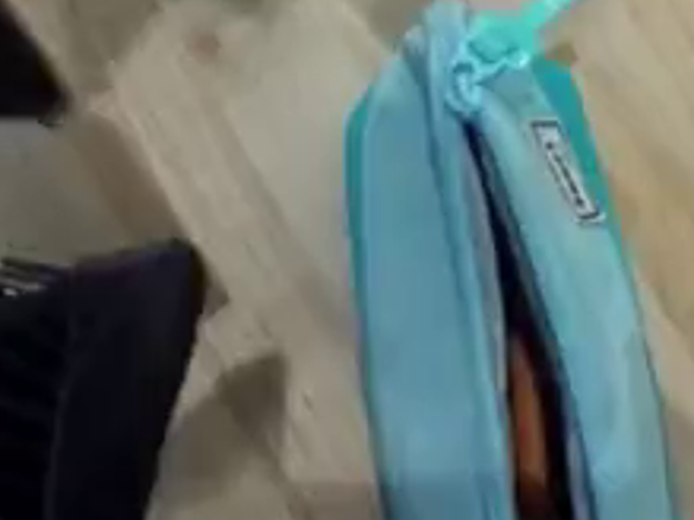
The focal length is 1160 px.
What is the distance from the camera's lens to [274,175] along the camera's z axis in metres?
0.38

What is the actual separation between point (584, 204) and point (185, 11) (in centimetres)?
15.6

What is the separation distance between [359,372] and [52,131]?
0.403ft

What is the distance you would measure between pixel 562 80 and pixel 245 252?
0.11m

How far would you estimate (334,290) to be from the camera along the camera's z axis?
37.3 cm

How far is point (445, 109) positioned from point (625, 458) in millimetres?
98

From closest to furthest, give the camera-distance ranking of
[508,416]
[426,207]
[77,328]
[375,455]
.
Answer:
[77,328], [508,416], [426,207], [375,455]

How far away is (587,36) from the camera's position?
38.9 cm

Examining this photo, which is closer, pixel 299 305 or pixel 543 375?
pixel 543 375

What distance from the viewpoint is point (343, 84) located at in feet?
1.25

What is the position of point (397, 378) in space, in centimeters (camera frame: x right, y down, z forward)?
(1.5, 3.3, 33.0)

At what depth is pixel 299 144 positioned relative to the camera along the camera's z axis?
37.8 centimetres

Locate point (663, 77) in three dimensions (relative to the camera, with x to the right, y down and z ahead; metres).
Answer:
(0.110, -0.063, 0.389)

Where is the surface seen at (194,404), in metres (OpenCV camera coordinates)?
(-0.046, 0.044, 0.366)

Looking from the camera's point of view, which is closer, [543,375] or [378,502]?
[543,375]

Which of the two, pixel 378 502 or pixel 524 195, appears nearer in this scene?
pixel 524 195

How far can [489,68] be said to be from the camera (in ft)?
0.93

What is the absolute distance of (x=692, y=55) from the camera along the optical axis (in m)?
0.39

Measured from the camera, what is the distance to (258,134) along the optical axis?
377 mm

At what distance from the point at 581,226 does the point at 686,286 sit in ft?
0.34

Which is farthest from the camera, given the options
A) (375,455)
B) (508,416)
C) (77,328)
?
(375,455)

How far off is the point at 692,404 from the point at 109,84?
0.22 meters

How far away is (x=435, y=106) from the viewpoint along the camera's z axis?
0.29 m
